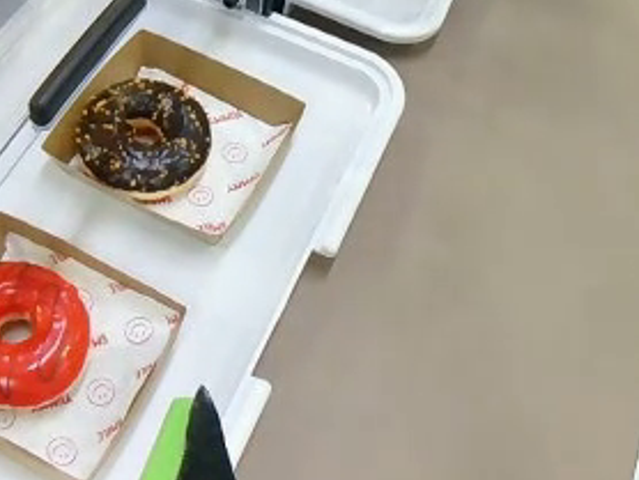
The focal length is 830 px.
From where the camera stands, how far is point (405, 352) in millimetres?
550

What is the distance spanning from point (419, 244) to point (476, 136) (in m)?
0.12

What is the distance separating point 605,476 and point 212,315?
28.1cm

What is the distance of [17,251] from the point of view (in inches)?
20.51

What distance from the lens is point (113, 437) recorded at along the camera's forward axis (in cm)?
48.0

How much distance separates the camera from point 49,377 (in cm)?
46.6

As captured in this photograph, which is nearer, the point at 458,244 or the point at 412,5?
the point at 458,244

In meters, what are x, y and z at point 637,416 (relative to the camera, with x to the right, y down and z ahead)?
(0.220, 0.128, 0.550)

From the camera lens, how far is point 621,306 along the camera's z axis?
592 millimetres

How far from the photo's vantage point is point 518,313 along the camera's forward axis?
1.892ft

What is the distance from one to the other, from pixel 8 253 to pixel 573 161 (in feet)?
1.43

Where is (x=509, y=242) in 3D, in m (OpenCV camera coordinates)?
(0.139, 0.003, 0.605)

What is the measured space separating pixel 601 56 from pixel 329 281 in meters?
0.35

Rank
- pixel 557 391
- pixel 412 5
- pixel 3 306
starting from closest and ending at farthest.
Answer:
pixel 3 306, pixel 557 391, pixel 412 5

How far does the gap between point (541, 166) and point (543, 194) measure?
0.03 m

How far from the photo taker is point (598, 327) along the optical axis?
0.58 metres

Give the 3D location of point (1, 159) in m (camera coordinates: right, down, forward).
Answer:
(-0.147, -0.034, 0.366)

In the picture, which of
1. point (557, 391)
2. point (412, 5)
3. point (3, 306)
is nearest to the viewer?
point (3, 306)

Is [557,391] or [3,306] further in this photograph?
[557,391]

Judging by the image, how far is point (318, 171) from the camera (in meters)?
0.59

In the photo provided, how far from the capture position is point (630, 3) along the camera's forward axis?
2.505 feet

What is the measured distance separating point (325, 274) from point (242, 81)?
0.15 metres
